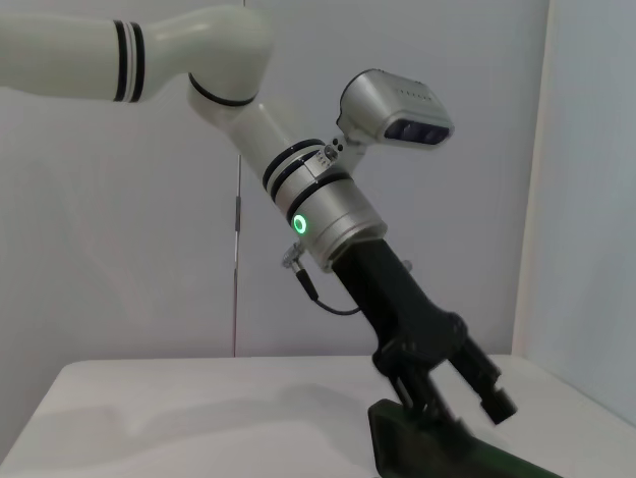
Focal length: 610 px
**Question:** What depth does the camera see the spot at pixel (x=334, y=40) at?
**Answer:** 72.1 centimetres

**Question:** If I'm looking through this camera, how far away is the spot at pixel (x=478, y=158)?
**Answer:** 77.8 centimetres

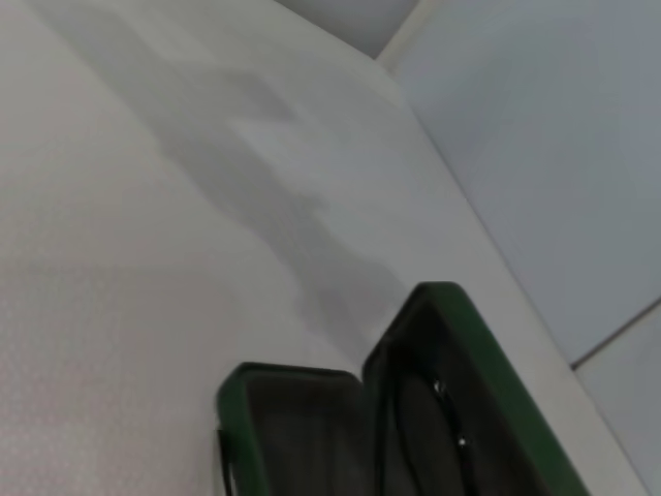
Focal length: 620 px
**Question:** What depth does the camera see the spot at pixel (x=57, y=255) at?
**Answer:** 21.8 centimetres

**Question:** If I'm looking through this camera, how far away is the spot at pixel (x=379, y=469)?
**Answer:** 22.8 centimetres

